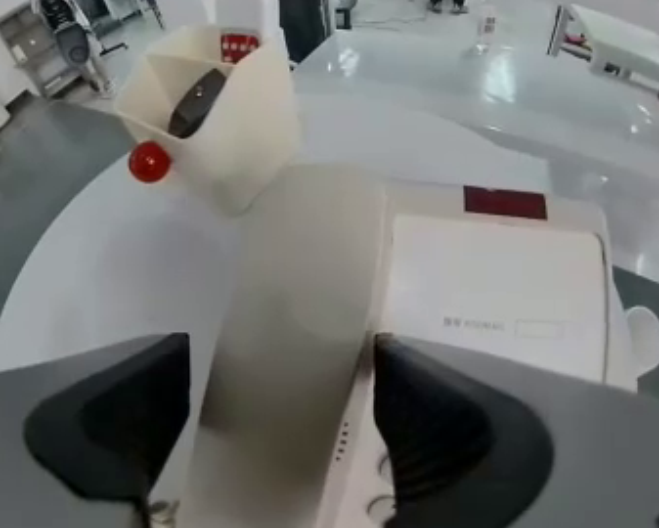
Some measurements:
[request] I want to know how far the point at column 227, row 147 is from the camera. Answer in inches.
[reply] Estimated at 6.5 inches.
[request] Is the distance from the camera to the point at column 530, row 352 greater than the distance to the point at column 10, row 245?
[reply] no
[request] Give the pixel coordinates of a cream box. If something is missing from the image, reply "unknown".
[reply] column 214, row 120
